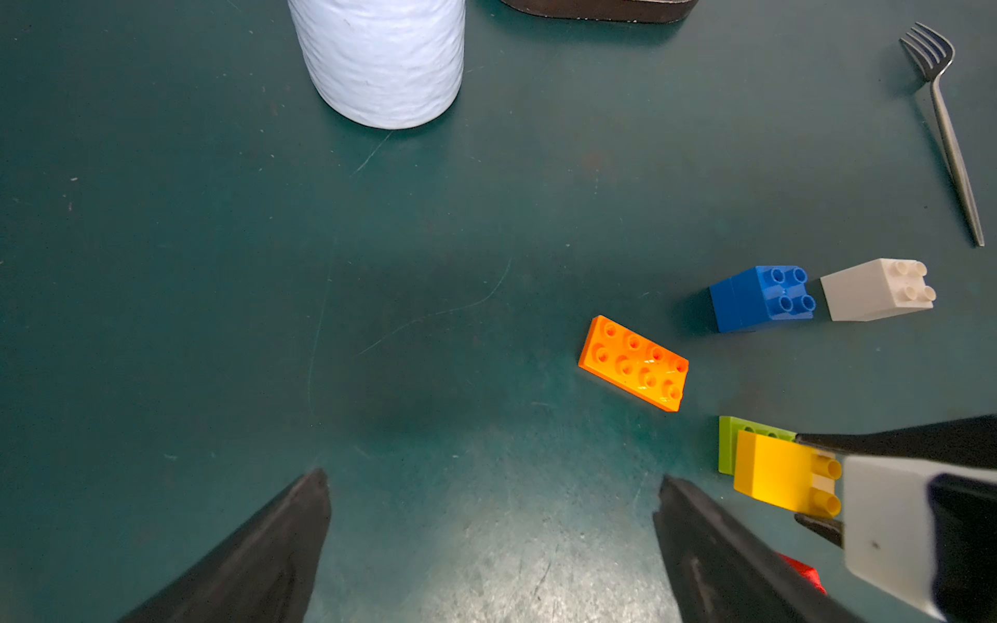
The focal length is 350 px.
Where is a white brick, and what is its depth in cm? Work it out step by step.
Position in the image: (874, 287)
Edges: (872, 261), (884, 317)
Apparent span = sqrt((884 - 872)**2 + (317 - 261)**2) = 57 px
Real span ~ 3.6 cm
Distance from the camera = focal length * real span / apparent span = 350 * 3.6 / 57 = 22.1 cm
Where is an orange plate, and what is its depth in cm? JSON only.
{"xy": [634, 364], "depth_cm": 20.7}
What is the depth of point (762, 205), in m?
0.270
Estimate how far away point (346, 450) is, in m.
0.178
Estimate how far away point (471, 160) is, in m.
0.236
